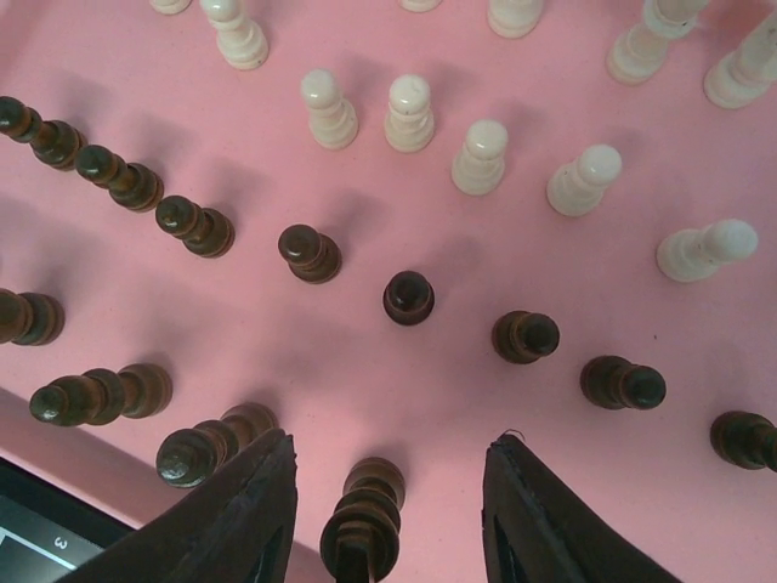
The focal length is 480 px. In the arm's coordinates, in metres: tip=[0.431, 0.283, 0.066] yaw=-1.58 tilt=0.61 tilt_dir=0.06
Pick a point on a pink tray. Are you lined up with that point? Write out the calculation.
Pink tray: at (357, 383)
Where the gripper would land if lowered straight down: (402, 427)
Offset right in the image ~ -0.014 m
Offset up in the image ~ 0.013 m
Image right, in the arm's axes = (cos(yaw), sin(yaw)) = (cos(-1.58), sin(-1.58)) = (-0.009, -1.000)
Image up, in the arm's axes = (-sin(yaw), cos(yaw)) = (1.000, -0.009)
Move = offset right * image right + offset up * image up = -0.014 * (-0.009, -1.000) + 0.013 * (1.000, -0.009) = (0.013, 0.014) m
Goal = tip + move = (0.431, 0.283) + (0.013, 0.014) = (0.444, 0.297) m
Length of the move = sqrt(0.013**2 + 0.014**2) = 0.019 m
Lined up (within 0.02 m)? 0.019 < 0.02, so yes
